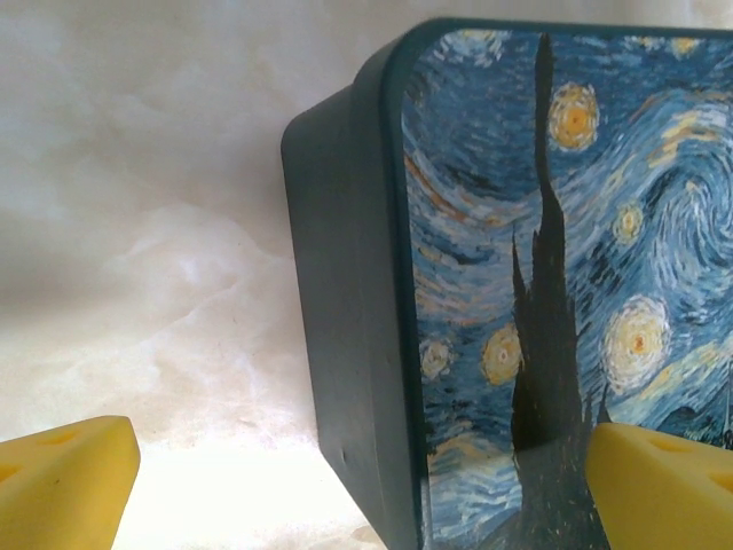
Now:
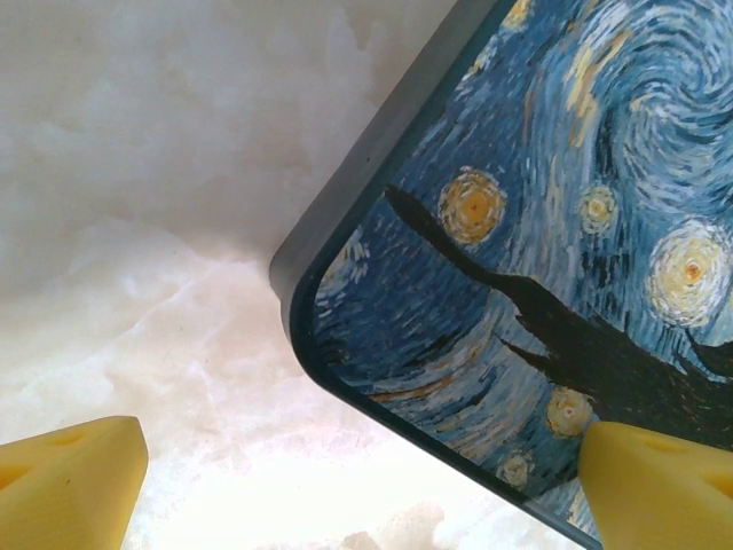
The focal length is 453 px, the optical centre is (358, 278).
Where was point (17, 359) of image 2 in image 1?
[66, 338]
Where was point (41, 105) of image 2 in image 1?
[128, 79]
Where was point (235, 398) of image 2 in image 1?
[275, 392]
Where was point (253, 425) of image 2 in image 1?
[288, 419]
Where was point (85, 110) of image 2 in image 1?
[171, 90]
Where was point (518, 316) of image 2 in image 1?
moved
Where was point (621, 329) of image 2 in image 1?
moved
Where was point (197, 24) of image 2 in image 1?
[290, 24]
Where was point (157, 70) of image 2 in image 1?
[246, 62]
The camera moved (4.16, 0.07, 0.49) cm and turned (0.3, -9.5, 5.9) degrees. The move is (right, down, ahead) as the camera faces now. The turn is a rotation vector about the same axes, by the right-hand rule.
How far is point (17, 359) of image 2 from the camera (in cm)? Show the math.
Match in image 1: (66, 338)
Lens distortion: small
Corrected for the turn = (66, 338) rotated by (-0.3, 9.5, -5.9) degrees = (169, 359)
Disparity in x = 169 - 17 = 152 px
Pixels from centre = 169 - 358 = -189 px
Depth = (focal length * move right - pixels from centre * move ahead) / disparity = (453 * 4.16 - (-189) * 0.49) / 152 = (1884.48 - (-92.61)) / 152 = 1977.09 / 152 = 13.0 cm
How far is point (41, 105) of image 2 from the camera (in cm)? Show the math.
Match in image 1: (128, 79)
Lens distortion: small
Corrected for the turn = (128, 79) rotated by (-0.3, 9.5, -5.9) degrees = (199, 115)
Disparity in x = 199 - 41 = 158 px
Pixels from centre = 199 - 358 = -159 px
Depth = (focal length * move right - pixels from centre * move ahead) / disparity = (453 * 4.16 - (-159) * 0.49) / 158 = (1884.48 - (-77.91)) / 158 = 1962.39 / 158 = 12.4 cm
